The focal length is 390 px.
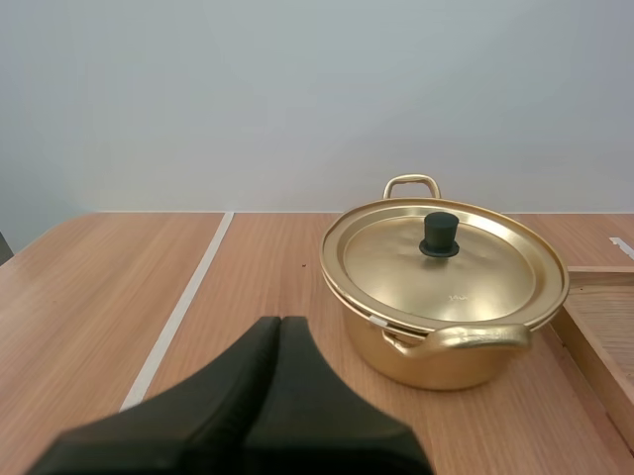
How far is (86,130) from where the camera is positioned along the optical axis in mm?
455

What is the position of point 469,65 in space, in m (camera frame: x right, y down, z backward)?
(0.151, -0.179, -0.400)

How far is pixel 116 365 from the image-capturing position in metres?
0.286

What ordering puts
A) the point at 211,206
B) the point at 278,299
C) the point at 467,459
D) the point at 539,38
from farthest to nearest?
the point at 211,206 → the point at 539,38 → the point at 278,299 → the point at 467,459

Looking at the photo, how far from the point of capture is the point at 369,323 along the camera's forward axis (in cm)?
23.5

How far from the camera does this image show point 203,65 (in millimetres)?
412

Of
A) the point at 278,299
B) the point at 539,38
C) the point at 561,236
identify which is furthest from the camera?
the point at 561,236

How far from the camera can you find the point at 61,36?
1.318ft

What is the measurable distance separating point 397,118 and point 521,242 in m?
0.208

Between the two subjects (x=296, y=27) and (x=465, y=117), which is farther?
(x=465, y=117)

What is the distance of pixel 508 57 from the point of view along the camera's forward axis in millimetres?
394

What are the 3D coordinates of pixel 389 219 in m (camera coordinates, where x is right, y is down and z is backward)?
(0.057, -0.015, -0.337)

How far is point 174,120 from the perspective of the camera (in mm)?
444

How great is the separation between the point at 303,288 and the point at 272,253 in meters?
0.071

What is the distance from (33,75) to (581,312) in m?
0.598

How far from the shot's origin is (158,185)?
49.0cm

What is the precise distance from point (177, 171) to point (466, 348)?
1.339 feet

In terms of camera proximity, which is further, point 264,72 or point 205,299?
point 264,72

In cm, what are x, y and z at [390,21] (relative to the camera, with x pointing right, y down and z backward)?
(6.6, -21.5, -38.2)

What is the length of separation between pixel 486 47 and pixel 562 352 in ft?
0.981

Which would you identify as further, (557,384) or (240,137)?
(240,137)

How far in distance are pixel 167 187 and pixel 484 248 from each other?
386 mm

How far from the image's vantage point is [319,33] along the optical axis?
1.280ft
